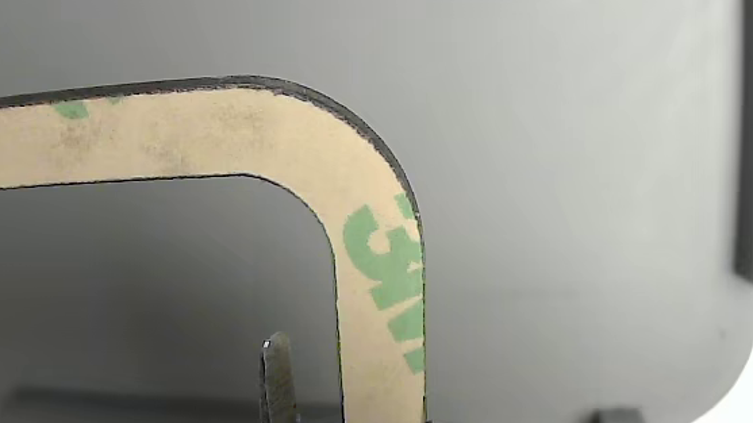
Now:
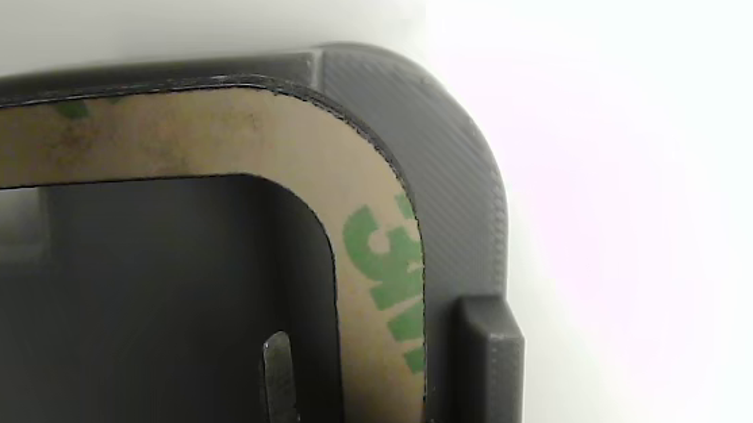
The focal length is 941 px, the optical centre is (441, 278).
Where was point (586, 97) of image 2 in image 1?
out of view
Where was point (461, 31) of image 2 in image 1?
out of view
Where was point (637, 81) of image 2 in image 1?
out of view
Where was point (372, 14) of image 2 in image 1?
out of view
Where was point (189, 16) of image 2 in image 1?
out of view
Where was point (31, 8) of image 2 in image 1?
out of view
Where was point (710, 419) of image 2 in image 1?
out of view
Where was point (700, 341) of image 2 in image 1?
out of view
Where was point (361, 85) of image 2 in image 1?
out of view
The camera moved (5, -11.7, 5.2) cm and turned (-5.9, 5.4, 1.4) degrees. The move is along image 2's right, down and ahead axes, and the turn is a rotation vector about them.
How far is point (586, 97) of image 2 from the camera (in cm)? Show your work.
Same point in image 1: out of view, so can't triangulate
Depth ~ 21.1 cm
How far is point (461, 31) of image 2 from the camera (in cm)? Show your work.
Same point in image 1: out of view, so can't triangulate
Depth ~ 20.5 cm
